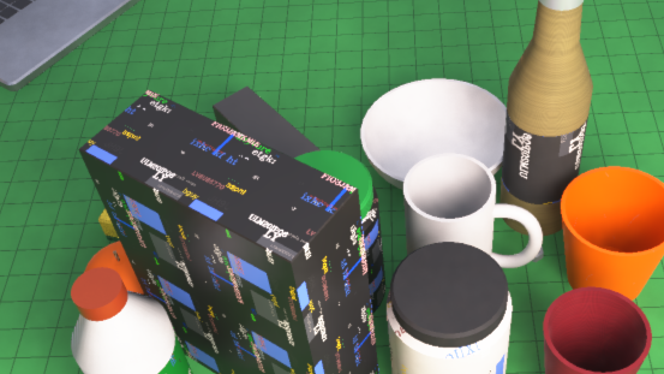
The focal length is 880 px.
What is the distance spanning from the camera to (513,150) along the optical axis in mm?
664

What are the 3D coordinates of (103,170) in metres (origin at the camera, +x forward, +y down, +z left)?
(0.524, -0.010, 0.133)

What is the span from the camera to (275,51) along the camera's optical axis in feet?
2.982

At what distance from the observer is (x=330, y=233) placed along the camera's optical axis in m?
0.478

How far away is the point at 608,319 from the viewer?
22.71 inches

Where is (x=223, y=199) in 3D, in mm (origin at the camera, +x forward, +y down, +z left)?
(488, 7, 59)

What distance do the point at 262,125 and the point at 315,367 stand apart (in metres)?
0.303

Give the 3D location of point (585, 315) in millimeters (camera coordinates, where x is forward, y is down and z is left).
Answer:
(581, 86, -169)

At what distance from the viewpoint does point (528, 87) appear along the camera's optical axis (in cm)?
61.6

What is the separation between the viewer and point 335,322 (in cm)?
53.1

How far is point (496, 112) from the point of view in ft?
2.543

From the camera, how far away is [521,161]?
66.3cm

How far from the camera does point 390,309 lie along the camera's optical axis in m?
0.550

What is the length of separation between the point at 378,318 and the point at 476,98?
23.1 cm
